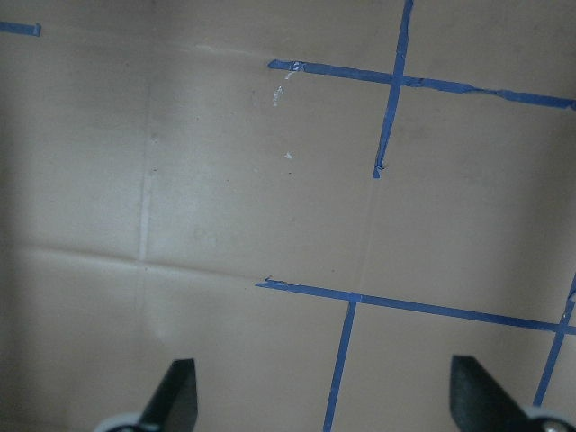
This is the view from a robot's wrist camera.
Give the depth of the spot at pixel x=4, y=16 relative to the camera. 43.0 centimeters from the camera.
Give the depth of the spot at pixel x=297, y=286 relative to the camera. 47.9 centimeters from the camera.
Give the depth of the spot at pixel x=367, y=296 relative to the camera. 47.7 centimeters from the camera.
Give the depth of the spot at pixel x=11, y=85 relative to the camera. 44.6 centimeters from the camera.
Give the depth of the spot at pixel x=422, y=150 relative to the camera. 43.7 centimeters from the camera.
